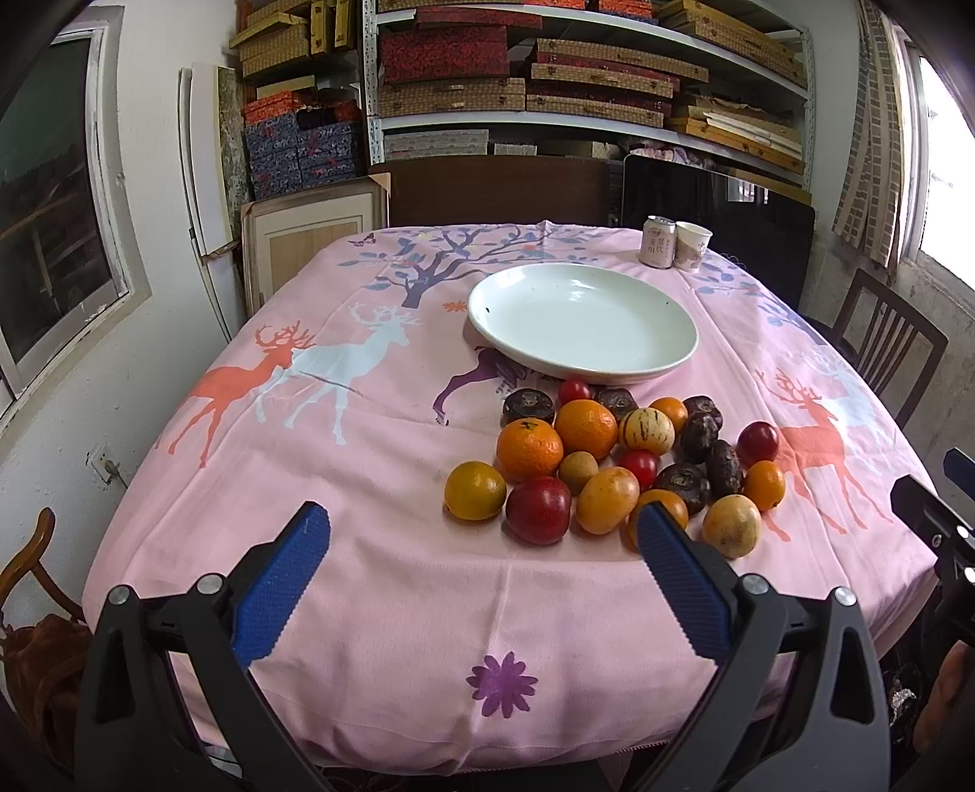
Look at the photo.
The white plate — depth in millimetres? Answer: 420
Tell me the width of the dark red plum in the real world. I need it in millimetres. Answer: 38
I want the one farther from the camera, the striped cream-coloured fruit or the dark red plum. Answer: striped cream-coloured fruit
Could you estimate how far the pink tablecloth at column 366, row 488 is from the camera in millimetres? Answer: 247
